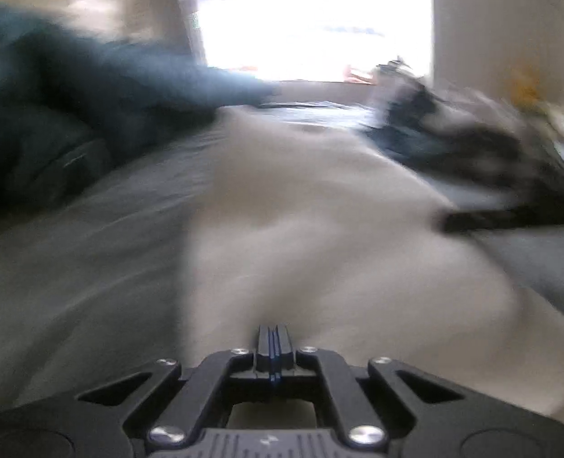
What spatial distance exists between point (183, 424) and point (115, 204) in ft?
1.226

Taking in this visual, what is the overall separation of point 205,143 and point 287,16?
7.396ft

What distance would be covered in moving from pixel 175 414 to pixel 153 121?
0.706m

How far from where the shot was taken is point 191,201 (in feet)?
1.234

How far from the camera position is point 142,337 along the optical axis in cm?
17.1

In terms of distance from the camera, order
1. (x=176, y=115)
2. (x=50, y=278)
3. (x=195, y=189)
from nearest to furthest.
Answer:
(x=50, y=278) < (x=195, y=189) < (x=176, y=115)

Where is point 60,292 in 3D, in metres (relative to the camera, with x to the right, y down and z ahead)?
(-0.164, 0.044, 0.207)

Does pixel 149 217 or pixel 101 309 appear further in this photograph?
pixel 149 217

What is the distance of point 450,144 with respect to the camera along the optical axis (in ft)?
1.545

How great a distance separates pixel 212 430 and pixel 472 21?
8.754 feet

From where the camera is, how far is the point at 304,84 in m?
2.117

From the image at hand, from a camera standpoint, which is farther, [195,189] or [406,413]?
[195,189]

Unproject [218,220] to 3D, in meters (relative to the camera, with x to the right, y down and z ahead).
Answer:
(-0.052, -0.007, 0.273)

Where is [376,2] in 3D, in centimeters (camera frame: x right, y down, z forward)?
(81.6, -194.5, 232.6)

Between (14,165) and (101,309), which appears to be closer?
(101,309)

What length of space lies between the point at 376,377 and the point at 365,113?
118.2cm

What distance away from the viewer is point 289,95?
2.142 meters

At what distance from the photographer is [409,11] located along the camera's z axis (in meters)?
2.025

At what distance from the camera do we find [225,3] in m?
2.016

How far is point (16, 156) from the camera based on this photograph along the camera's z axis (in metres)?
0.345

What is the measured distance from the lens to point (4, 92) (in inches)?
14.21

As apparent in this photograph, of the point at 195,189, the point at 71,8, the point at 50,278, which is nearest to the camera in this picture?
the point at 50,278

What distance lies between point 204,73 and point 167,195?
57.9cm
